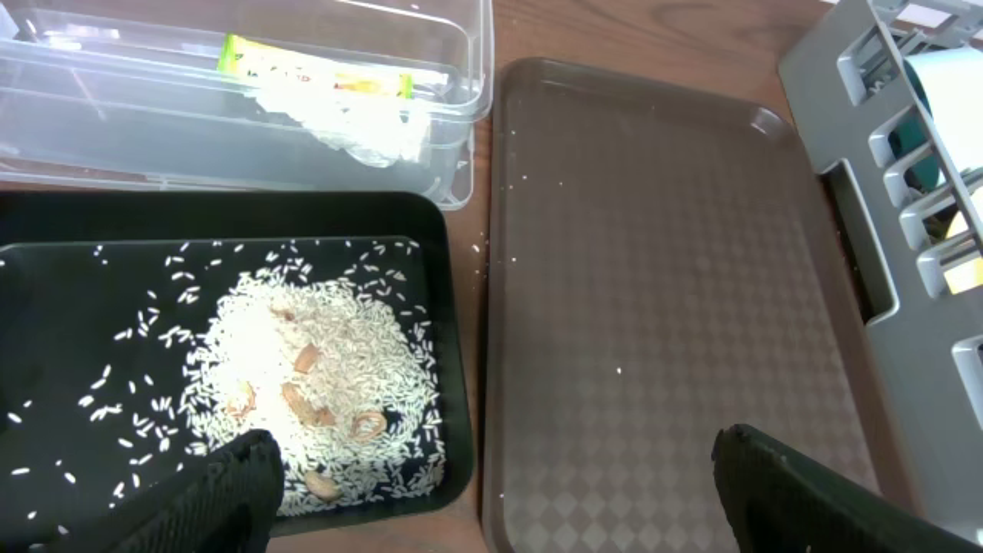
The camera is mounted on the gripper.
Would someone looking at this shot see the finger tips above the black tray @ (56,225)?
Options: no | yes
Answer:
no
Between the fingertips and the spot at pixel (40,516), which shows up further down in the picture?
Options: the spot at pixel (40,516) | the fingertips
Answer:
the spot at pixel (40,516)
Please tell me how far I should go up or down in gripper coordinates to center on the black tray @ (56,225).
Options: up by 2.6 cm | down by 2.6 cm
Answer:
down by 2.6 cm
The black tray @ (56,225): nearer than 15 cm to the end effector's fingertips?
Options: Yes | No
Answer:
No
